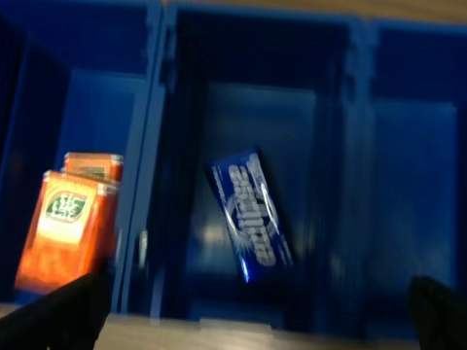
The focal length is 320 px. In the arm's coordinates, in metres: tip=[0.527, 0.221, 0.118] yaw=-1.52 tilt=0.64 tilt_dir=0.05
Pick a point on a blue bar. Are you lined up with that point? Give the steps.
Blue bar: pixel (251, 214)
Spot straight below the gripper: (263, 251)
Offset right in the picture: about -0.007 m
Offset up in the picture: about 0.022 m
Picture right, in the arm's axes = (cos(yaw), sin(yaw)) = (cos(-1.52), sin(-1.52)) = (0.051, -0.999)
Picture up, in the arm's axes = (-sin(yaw), cos(yaw)) = (0.999, 0.051)
Move = offset right * picture right + offset up * picture up = -0.007 * (0.051, -0.999) + 0.022 * (0.999, 0.051) = (0.022, 0.008) m
Goal = tip + move = (0.527, 0.221) + (0.022, 0.008) = (0.549, 0.229) m
Length of the move = sqrt(0.022^2 + 0.008^2) = 0.023 m
Lined up (within 0.02 m)? 0.023 >= 0.02, so no
